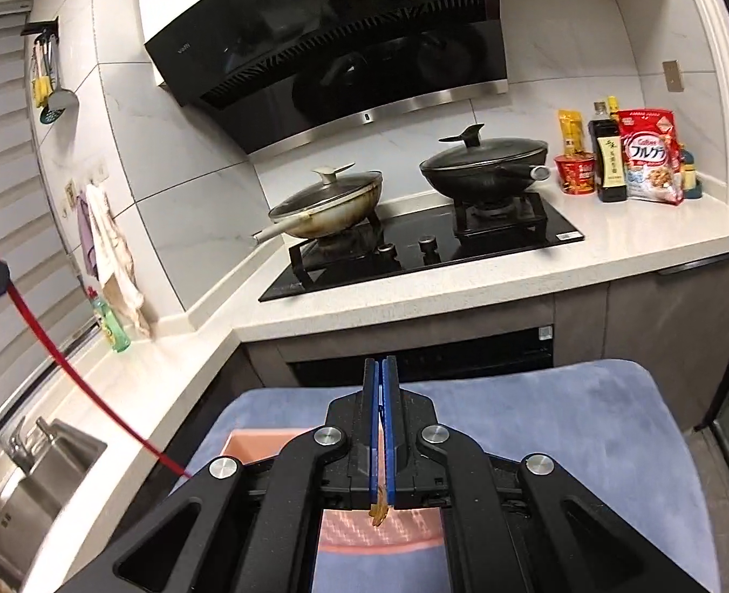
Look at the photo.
So is pixel column 501, row 68 further from the camera than 400 millimeters, would you say? -> Yes.
How far is pixel column 126, row 474 from where the picture was taken? -> 379 millimeters.
pixel column 160, row 353 further from lens than pixel column 208, row 458 -> Yes.
i need the depth for pixel column 365, row 551 -> 276 millimeters.
Straight-line distance, pixel column 115, row 303 to pixel column 176, row 455? -> 488 millimeters.
what depth is pixel column 115, row 303 at -> 729 millimeters.
Estimate the camera's range to pixel column 176, row 455. -> 495 millimeters.
